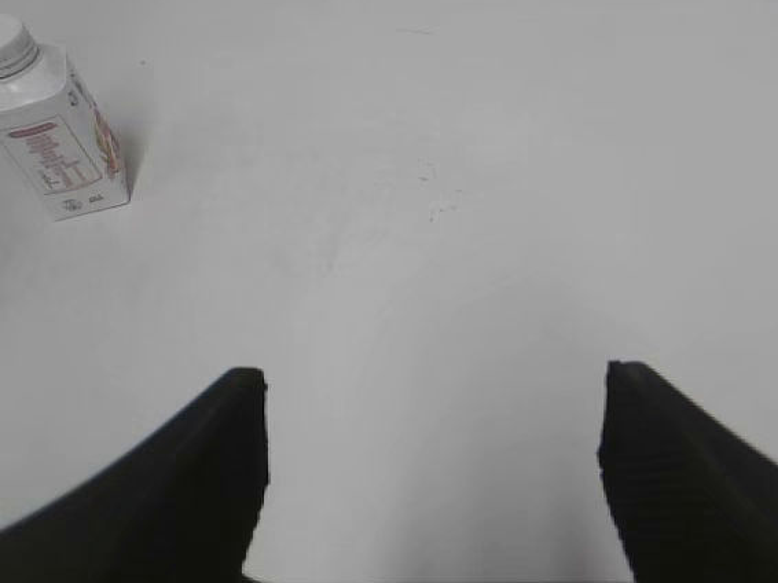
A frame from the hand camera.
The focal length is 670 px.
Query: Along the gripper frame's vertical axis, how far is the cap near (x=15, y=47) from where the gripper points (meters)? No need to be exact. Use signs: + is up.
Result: 0.03
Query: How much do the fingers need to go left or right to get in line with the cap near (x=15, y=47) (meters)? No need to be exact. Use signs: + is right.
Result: -0.22
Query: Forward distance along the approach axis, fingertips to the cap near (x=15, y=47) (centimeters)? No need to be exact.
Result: 29
